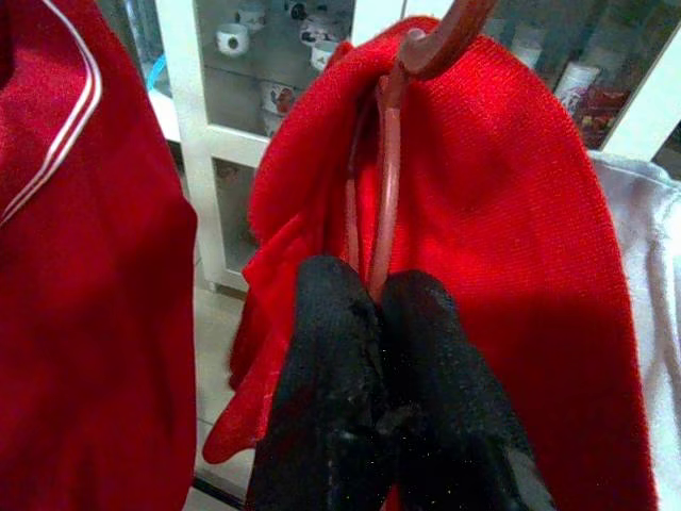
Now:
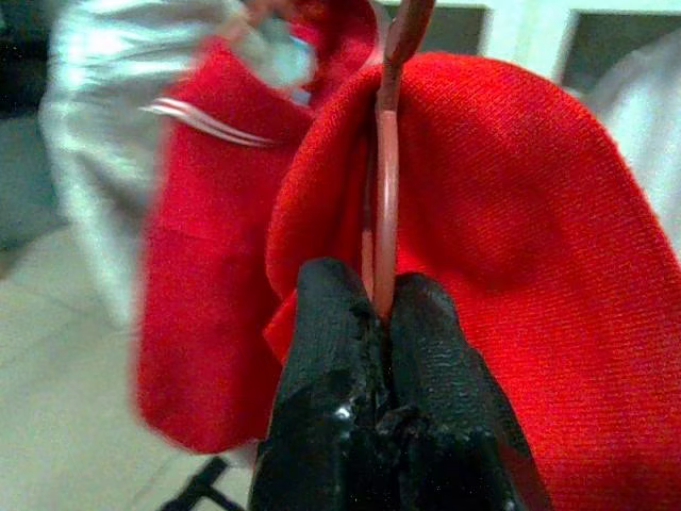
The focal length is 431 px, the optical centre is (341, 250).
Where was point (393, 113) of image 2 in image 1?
moved
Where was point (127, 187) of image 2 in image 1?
out of view
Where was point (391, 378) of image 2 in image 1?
on the gripper
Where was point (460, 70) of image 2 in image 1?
moved
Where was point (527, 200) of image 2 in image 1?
moved
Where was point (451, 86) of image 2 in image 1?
moved
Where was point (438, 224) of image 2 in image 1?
moved
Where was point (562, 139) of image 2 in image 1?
moved
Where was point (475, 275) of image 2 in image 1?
moved
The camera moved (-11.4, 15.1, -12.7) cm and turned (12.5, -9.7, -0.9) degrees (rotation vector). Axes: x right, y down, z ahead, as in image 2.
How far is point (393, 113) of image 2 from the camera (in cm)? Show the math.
Same point in image 1: it moved, so can't triangulate
Depth ≈ 10.0 cm
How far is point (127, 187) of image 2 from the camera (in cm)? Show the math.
Same point in image 1: out of view, so can't triangulate
Depth ≈ 36.7 cm
